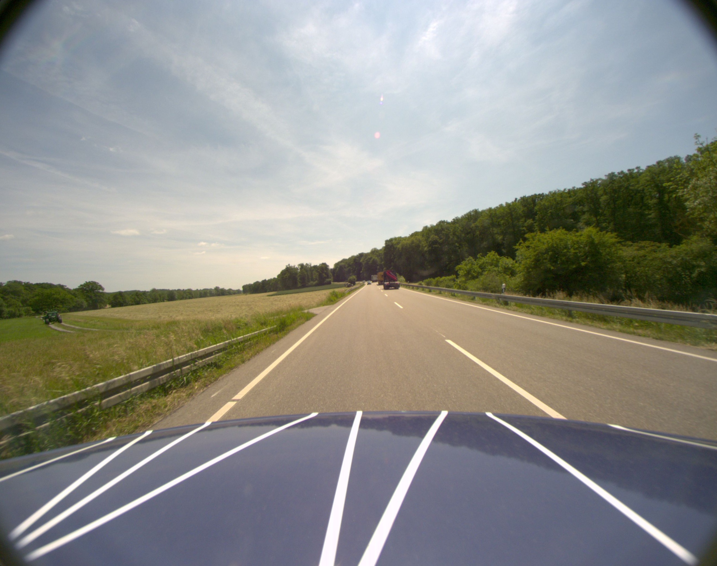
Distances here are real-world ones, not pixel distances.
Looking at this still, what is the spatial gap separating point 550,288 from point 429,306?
40.8 feet

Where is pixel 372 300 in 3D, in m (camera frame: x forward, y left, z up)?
(22.11, -1.09, -1.28)

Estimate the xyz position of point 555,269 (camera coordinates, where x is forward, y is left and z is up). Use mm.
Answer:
(18425, -14272, 1184)

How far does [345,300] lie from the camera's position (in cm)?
2308

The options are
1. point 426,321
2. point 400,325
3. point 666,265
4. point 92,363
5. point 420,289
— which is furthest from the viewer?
point 420,289

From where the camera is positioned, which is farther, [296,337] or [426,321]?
[426,321]

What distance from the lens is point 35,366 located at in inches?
556

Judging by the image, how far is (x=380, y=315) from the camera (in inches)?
496

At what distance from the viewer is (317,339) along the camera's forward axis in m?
7.57

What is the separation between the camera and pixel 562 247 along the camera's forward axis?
1988 cm

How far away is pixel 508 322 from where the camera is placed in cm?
925

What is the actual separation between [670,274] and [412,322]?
21438mm

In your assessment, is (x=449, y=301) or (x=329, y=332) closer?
(x=329, y=332)

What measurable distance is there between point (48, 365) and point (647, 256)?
39.4 metres

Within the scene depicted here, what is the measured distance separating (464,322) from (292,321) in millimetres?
6522

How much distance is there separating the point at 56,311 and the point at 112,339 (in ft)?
203

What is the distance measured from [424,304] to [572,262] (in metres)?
12.1

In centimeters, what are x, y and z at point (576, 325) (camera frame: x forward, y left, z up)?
(807, -693, -126)

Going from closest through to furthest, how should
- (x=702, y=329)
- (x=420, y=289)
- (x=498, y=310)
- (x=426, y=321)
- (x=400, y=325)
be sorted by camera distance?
1. (x=702, y=329)
2. (x=400, y=325)
3. (x=426, y=321)
4. (x=498, y=310)
5. (x=420, y=289)

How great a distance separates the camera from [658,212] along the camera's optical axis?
256 ft

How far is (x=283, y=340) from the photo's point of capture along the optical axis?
756 centimetres

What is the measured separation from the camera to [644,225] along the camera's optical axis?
258ft

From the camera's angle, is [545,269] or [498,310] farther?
[545,269]
